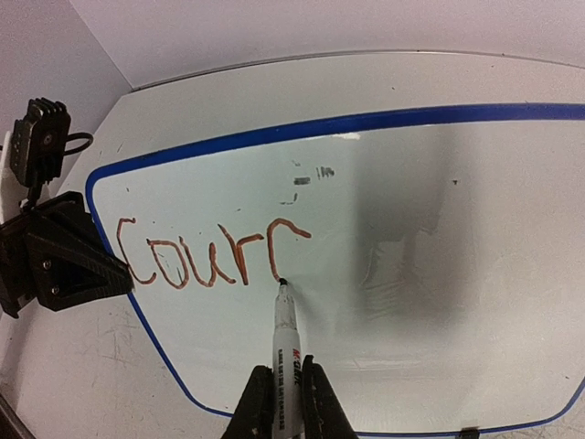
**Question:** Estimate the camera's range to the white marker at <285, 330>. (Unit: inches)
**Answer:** 4.3

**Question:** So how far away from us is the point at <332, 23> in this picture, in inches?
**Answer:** 18.5

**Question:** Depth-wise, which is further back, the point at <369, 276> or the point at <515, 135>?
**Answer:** point at <369, 276>

